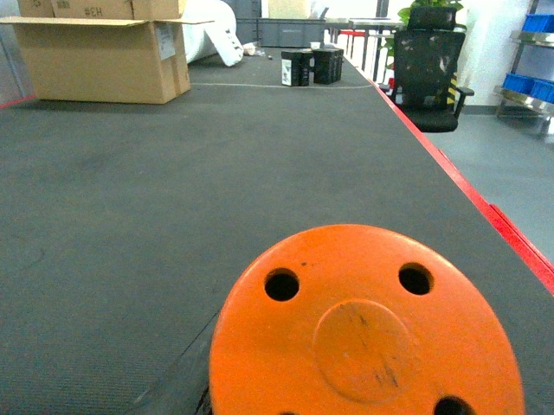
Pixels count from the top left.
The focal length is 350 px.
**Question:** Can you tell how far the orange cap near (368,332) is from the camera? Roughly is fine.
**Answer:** 3 inches

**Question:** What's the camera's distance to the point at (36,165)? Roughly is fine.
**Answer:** 28 inches

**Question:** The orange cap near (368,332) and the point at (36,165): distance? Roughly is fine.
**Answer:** 33 inches

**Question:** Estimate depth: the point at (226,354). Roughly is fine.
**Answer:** 3 inches

